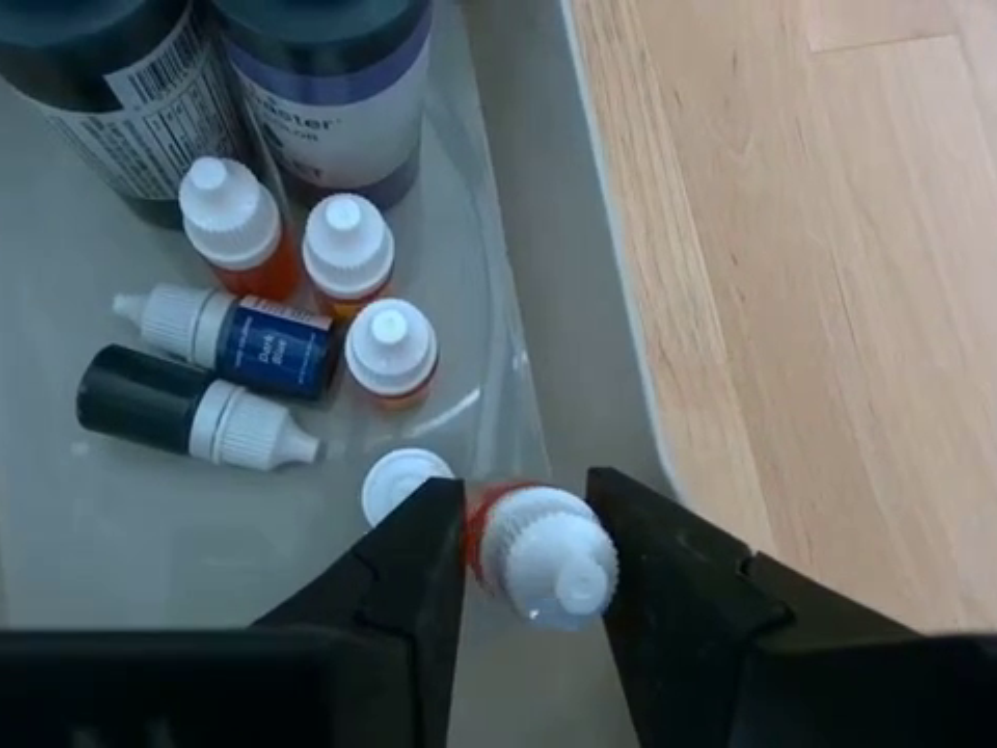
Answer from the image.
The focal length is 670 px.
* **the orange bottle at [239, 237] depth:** 13 centimeters
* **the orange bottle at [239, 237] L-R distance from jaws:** left: 5 centimeters
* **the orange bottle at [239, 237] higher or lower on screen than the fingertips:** higher
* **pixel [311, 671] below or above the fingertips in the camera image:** below
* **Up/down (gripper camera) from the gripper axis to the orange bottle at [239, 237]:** up
